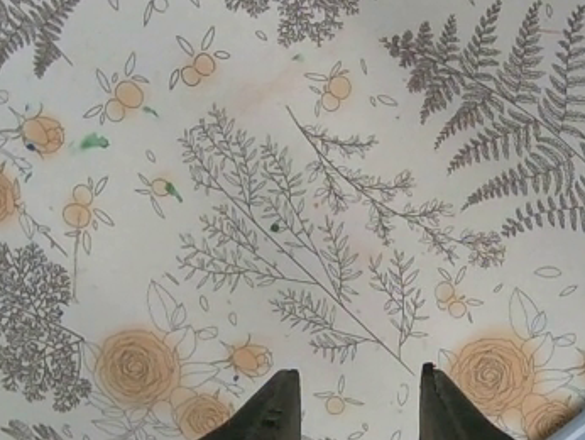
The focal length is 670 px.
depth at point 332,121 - 12.1 in
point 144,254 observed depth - 12.6 in
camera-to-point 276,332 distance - 12.5 in
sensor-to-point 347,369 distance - 12.4 in
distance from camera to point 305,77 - 12.1 in
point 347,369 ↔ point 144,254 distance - 4.3 in
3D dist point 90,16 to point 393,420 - 9.1 in
